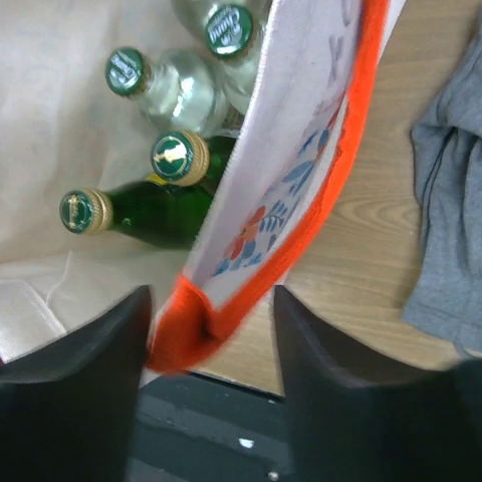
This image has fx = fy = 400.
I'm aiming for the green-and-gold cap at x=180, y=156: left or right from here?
left
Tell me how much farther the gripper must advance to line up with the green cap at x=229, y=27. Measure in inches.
5.1
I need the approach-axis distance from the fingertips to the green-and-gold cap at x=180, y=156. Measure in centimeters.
8.0
